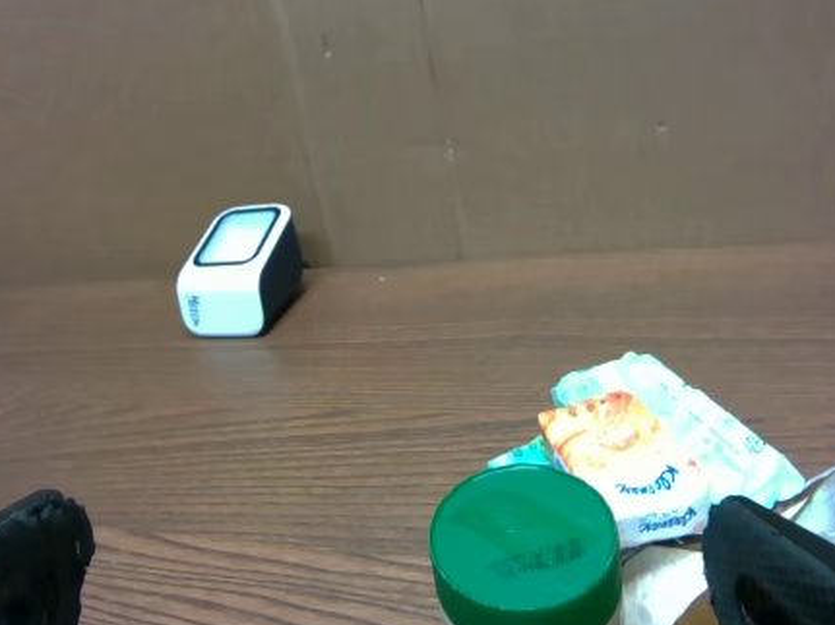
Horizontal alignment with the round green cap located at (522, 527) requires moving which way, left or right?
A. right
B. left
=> A
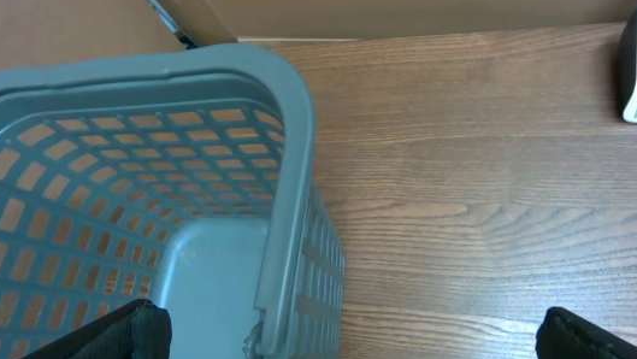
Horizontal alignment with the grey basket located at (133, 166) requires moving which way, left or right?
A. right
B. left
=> B
